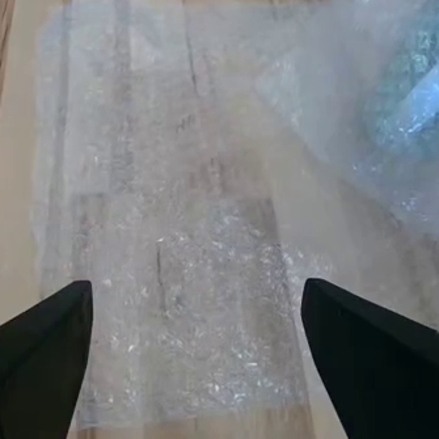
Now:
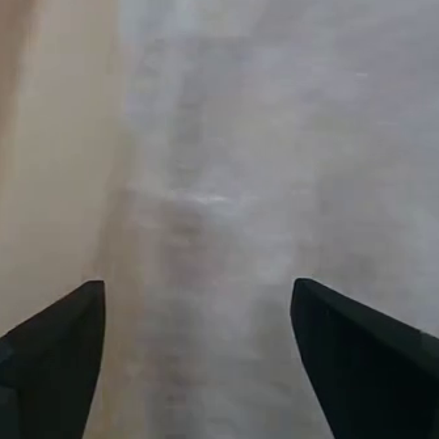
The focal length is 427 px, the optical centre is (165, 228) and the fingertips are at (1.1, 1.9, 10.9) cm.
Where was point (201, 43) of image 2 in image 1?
[82, 198]
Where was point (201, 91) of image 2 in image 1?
[85, 225]
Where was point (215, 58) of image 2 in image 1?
[90, 206]
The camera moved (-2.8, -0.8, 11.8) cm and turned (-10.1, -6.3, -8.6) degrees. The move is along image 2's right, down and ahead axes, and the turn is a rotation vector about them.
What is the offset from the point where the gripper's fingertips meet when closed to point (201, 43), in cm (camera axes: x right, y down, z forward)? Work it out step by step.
Same point in image 1: (82, 198)
Lens distortion: small
Corrected for the turn = (82, 198) rotated by (10.1, 6.3, 8.6) degrees = (139, 113)
Disparity in y = 113 - 43 = 70 px
Pixels from centre = 113 - 228 = -115 px
Depth = (focal length · move down - pixels from centre · move ahead) / disparity = (427 · (-0.8) - (-115) · 11.8) / 70 = (-341.6 - (-1357)) / 70 = 1015.4 / 70 = 14.5 cm
Right of the camera = (x - centre x) · depth / focal length = (201 - 165) · 14.5 / 427 = 1.2 cm
Down from the camera = (y - centre y) · depth / focal length = (43 - 228) · 14.5 / 427 = -6.3 cm
Offset = (right, down, depth) - fingertips = (1.2, -6.3, 14.5) - (1.1, 1.9, 10.9) = (0.1, -8.2, 3.6) cm
Between the fingers? no
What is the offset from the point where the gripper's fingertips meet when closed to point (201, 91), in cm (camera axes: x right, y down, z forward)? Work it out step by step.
Same point in image 1: (85, 225)
Lens distortion: small
Corrected for the turn = (85, 225) rotated by (10.1, 6.3, 8.6) degrees = (139, 141)
Disparity in x = 139 - 201 = -62 px
Pixels from centre = 139 - 165 = -26 px
Depth = (focal length · move right - pixels from centre · move ahead) / disparity = (427 · (-2.8) - (-26) · 11.8) / (-62) = (-1195.6 - (-306.8)) / (-62) = -888.8 / (-62) = 14.3 cm
Right of the camera = (x - centre x) · depth / focal length = (201 - 165) · 14.3 / 427 = 1.2 cm
Down from the camera = (y - centre y) · depth / focal length = (91 - 228) · 14.3 / 427 = -4.6 cm
Offset = (right, down, depth) - fingertips = (1.2, -4.6, 14.3) - (1.1, 1.9, 10.9) = (0.1, -6.5, 3.4) cm
Between the fingers? no
